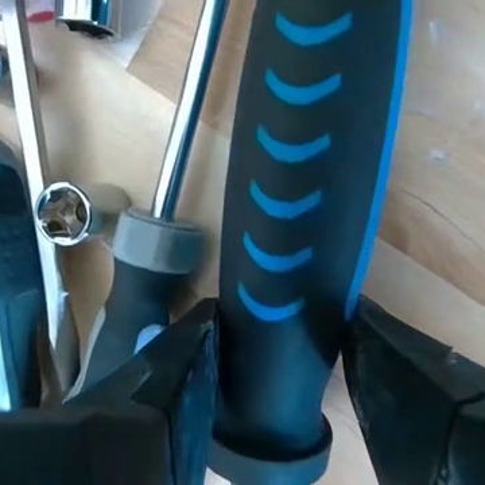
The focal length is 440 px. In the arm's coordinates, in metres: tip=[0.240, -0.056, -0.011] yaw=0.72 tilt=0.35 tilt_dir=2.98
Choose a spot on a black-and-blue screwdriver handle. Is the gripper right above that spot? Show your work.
Black-and-blue screwdriver handle: pixel (315, 174)
Spot straight below the gripper: (285, 313)
Error right in the picture ≈ 0.009 m
Error up in the picture ≈ 0.032 m
Picture right, in the arm's axes = (cos(yaw), sin(yaw)) = (cos(0.72), sin(0.72)) = (0.752, 0.659)
Picture up, in the arm's axes = (-sin(yaw), cos(yaw)) = (-0.659, 0.752)
Move = error right · picture right + error up · picture up = 0.009 · (0.752, 0.659) + 0.032 · (-0.659, 0.752) = (-0.014, 0.030) m
Goal = tip + move = (0.240, -0.056) + (-0.014, 0.030) = (0.226, -0.026) m
Distance to move = √((-0.014)² + 0.030²) = 0.033 m
Lined up (within 0.02 m)? 0.033 ≥ 0.02, so no
